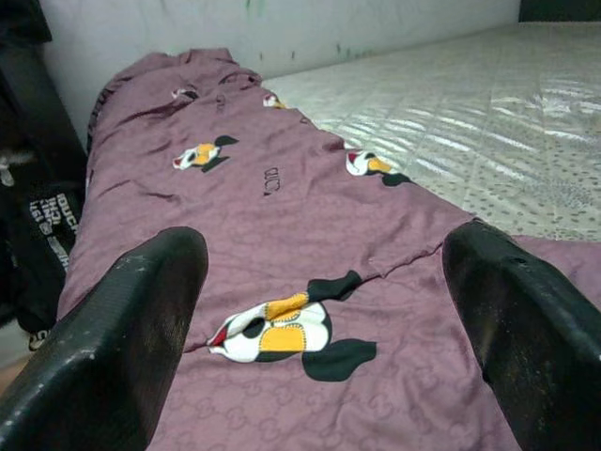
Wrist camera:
Camera distance of the point at (300, 428)? Round it.

That's 0.23 m.

Camera distance of the point at (183, 131)? Round it.

That's 0.85 m.

Camera distance of the point at (470, 100)? Round it.

That's 0.82 m.

Camera distance of the point at (40, 23)? Round it.

That's 0.89 m.

Camera distance of the point at (236, 115)? Round it.

That's 0.89 m.

